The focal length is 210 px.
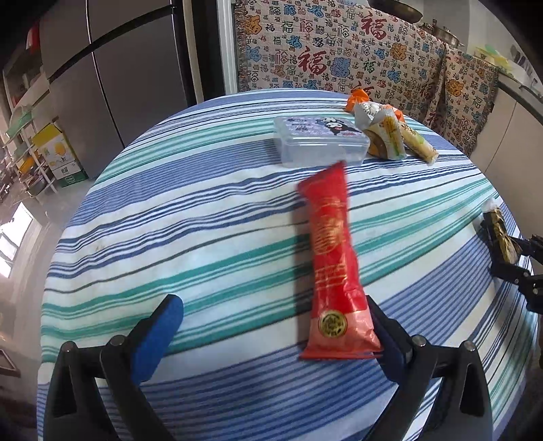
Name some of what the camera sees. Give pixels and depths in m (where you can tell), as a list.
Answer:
- clear lidded plastic box [319,142]
- patterned cloth [339,51]
- fridge [129,68]
- long red wrapper [334,258]: 0.099 m
- striped table [204,237]: 0.139 m

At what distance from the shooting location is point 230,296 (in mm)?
116

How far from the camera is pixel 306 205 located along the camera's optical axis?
158 millimetres

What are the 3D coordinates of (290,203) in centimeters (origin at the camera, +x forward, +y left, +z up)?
(15.9, -1.8, 2.4)

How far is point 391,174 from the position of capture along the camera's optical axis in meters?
0.19

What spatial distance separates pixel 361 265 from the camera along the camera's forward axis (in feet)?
0.42

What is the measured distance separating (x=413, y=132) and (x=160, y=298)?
0.32 metres

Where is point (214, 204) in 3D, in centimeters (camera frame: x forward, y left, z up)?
(15.8, 4.1, 2.3)

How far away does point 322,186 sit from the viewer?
0.407ft

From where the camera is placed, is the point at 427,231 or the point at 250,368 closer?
the point at 250,368

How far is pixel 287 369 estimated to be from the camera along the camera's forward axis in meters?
0.09

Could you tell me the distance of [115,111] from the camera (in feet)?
2.13

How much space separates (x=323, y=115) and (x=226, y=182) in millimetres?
209

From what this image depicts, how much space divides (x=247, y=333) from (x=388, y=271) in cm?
10.0

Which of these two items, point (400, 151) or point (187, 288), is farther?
point (400, 151)

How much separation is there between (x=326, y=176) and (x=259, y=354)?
11.5 centimetres

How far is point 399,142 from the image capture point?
170 millimetres

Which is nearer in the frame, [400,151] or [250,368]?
[250,368]
